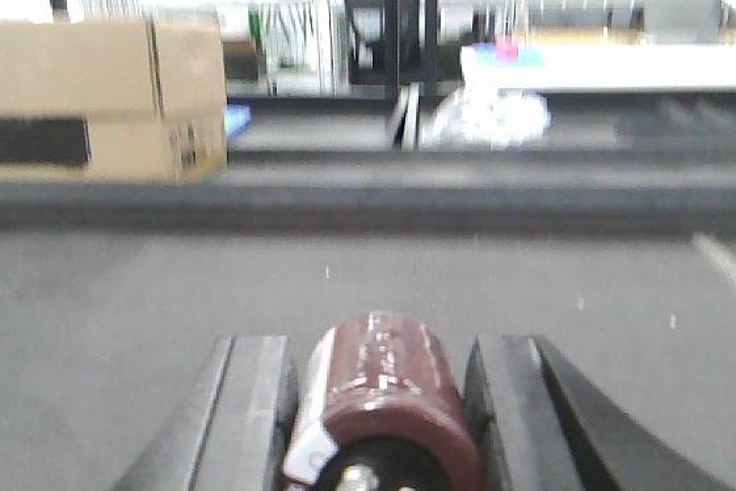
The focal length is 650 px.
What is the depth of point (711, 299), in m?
0.714
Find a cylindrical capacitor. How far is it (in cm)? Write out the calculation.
Location: (377, 373)
Opposite edges: (294, 426), (469, 426)
Apparent size = 469 - 294 = 175 px
True size ≈ 2.4 cm
Distance from the camera = focal length · true size / apparent size = 650 · 2.4 / 175 = 8.9 cm
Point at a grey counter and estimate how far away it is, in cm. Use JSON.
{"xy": [118, 306], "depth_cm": 73.7}
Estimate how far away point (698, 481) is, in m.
0.071
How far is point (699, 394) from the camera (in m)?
0.573
